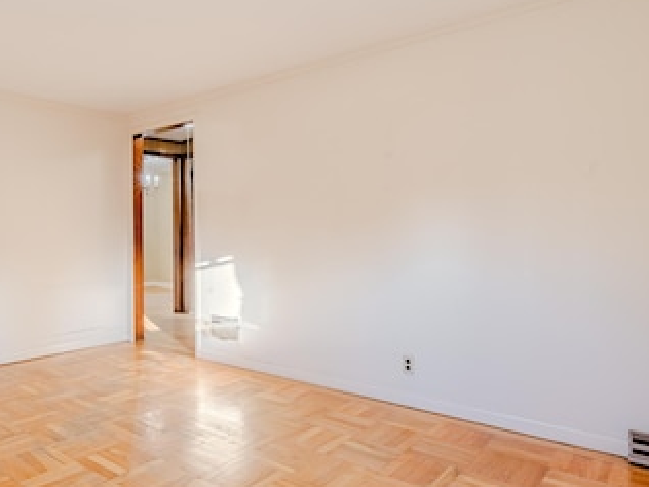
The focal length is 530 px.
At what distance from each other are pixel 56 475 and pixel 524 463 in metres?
2.25

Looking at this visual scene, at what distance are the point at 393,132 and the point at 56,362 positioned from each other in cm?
324

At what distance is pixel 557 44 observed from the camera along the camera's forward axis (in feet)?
10.4

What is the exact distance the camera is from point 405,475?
2.69 m

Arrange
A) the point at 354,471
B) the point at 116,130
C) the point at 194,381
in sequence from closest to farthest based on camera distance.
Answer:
the point at 354,471 → the point at 194,381 → the point at 116,130

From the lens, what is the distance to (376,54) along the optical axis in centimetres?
370

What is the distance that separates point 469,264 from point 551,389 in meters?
0.76

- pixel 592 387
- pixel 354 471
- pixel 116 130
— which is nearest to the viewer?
pixel 354 471

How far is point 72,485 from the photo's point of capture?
222 cm

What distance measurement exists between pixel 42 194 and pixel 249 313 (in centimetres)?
211

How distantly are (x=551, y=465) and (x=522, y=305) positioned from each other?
809 millimetres

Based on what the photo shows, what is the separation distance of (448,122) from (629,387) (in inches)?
64.8

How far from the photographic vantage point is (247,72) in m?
4.06

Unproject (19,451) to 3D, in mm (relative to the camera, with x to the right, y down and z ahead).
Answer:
(-1568, 1077, 2500)

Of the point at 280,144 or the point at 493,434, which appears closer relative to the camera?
the point at 493,434

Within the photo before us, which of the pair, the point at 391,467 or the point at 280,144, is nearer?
the point at 391,467

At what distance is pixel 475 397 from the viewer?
3.46 m

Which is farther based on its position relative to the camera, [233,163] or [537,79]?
[233,163]

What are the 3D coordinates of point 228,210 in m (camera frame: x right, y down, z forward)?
(-0.83, -0.28, 4.46)

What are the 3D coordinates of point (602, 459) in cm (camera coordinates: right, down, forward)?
(129, 105, 307)

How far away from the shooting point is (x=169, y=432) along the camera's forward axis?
2.91 meters

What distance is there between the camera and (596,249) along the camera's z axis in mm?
3107

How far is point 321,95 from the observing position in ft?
13.0
